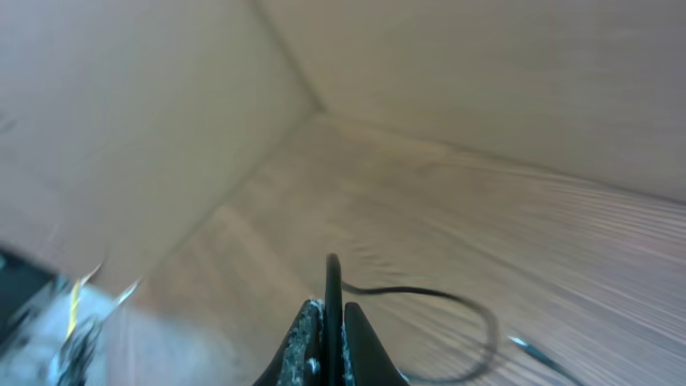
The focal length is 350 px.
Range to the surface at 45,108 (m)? 0.697 m
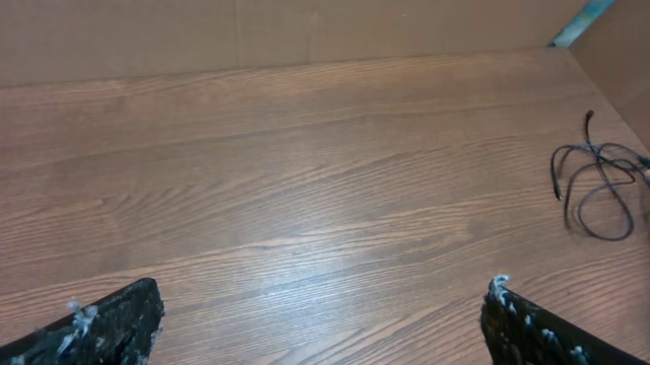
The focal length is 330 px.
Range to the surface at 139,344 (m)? 0.086 m
